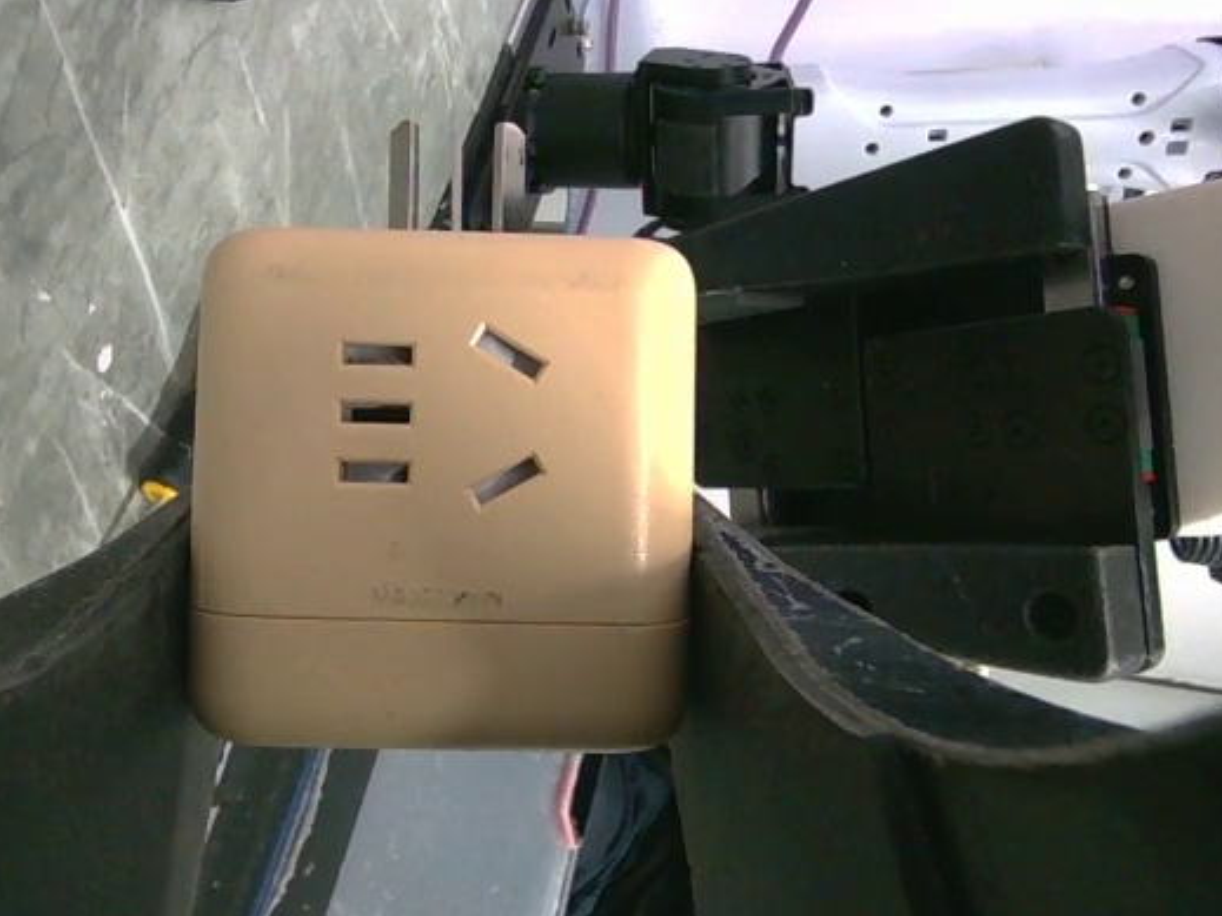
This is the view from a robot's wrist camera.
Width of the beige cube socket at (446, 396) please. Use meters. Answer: 0.055 meters
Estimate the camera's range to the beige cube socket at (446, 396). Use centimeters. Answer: 11.1 centimeters
